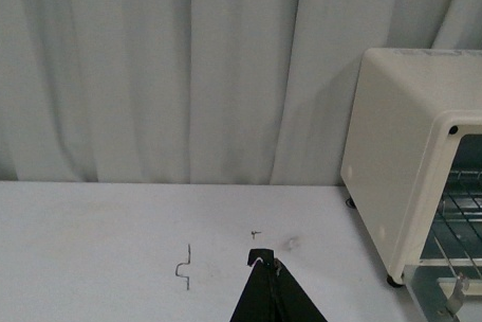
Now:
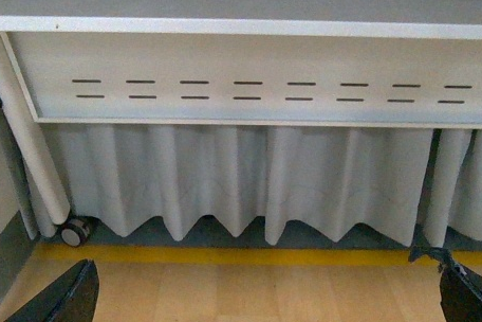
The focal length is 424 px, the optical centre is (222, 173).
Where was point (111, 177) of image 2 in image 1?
hidden
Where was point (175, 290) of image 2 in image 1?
hidden
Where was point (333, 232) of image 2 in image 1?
hidden
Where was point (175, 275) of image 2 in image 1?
hidden
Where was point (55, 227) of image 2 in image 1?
hidden
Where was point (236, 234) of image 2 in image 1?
hidden
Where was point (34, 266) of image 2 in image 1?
hidden
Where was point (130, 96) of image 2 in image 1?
hidden
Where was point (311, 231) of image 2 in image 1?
hidden
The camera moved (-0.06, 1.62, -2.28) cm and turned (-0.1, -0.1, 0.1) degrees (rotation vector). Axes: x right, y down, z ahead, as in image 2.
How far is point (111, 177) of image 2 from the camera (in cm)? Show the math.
In image 1: hidden, so can't triangulate
Depth ≈ 85.2 cm
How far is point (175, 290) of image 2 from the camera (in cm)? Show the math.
In image 1: hidden, so can't triangulate
Depth ≈ 81.6 cm
